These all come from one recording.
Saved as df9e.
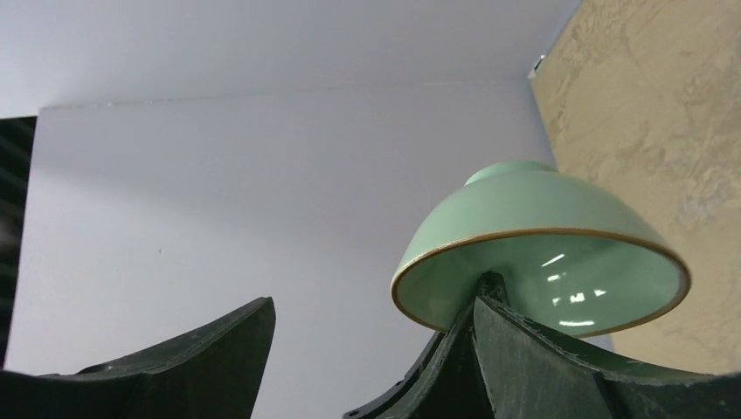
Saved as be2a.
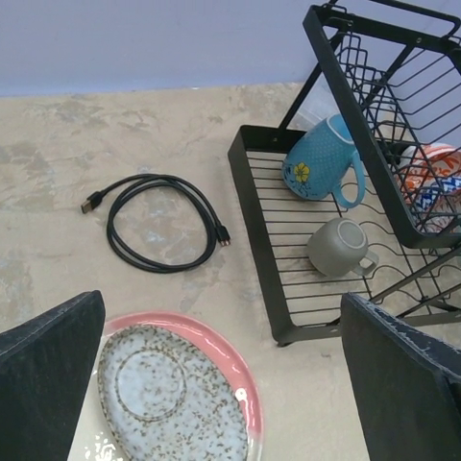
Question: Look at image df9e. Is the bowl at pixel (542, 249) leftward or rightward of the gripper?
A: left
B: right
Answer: B

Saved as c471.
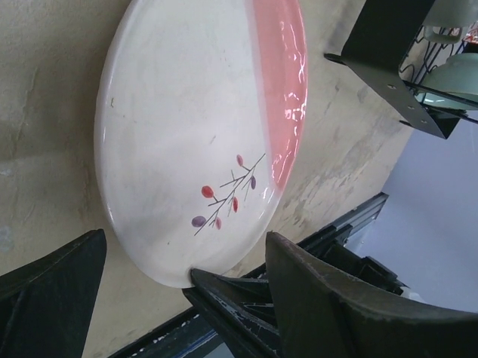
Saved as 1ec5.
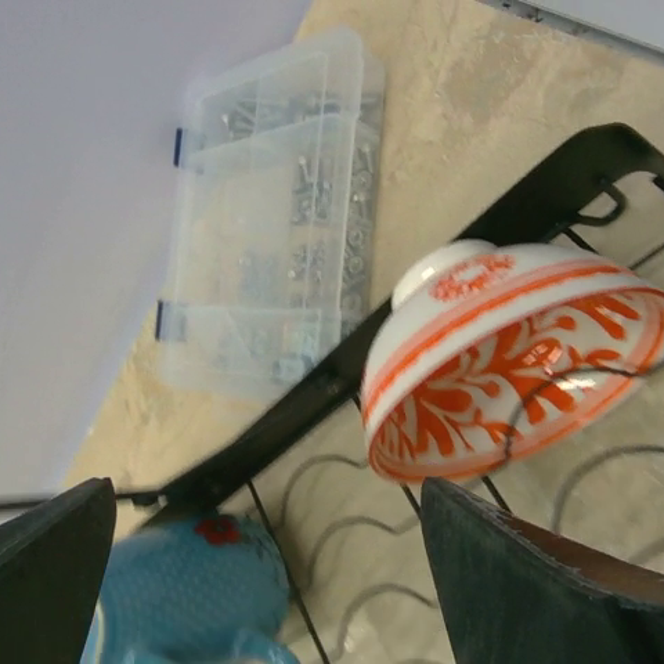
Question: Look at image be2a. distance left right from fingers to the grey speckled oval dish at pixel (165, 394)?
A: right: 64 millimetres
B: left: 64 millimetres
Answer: B

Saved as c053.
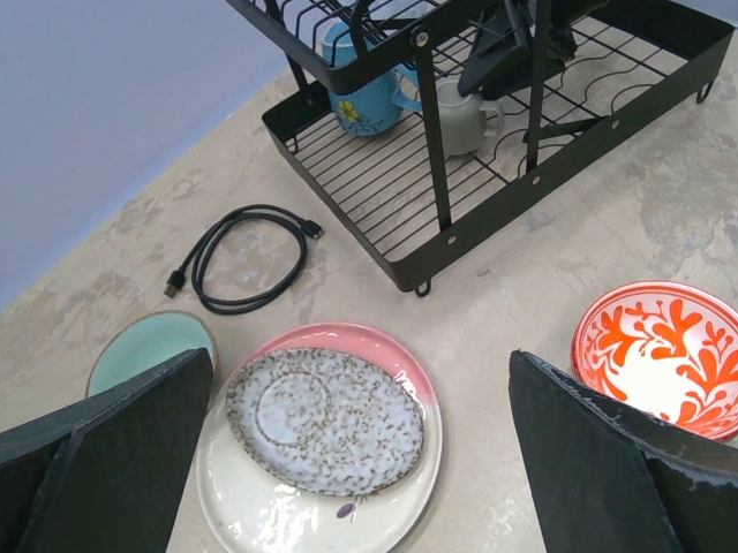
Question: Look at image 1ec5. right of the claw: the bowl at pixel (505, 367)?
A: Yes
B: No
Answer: A

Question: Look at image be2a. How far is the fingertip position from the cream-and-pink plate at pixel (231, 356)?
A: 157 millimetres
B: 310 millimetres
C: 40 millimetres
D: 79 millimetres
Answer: B

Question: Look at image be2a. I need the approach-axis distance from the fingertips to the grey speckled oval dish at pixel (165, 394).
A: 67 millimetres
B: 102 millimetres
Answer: A

